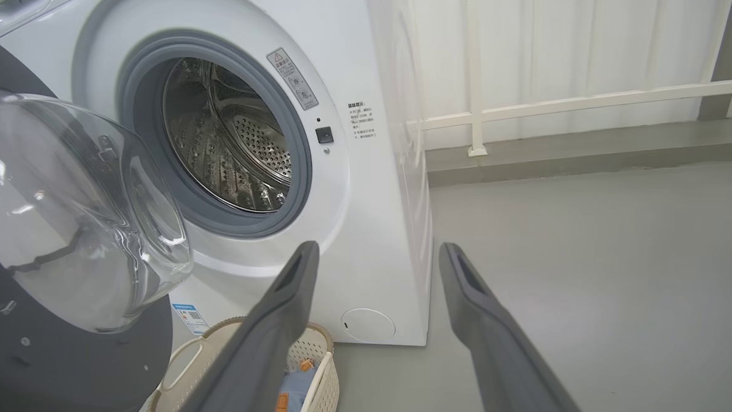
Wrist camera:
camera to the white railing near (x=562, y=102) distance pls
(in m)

1.032 m

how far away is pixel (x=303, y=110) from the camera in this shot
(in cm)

40.1 cm

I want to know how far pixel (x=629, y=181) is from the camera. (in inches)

38.0 in

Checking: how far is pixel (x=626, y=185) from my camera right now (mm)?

941 mm

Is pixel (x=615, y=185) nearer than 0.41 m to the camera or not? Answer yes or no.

no

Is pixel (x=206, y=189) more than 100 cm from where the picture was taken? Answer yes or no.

no

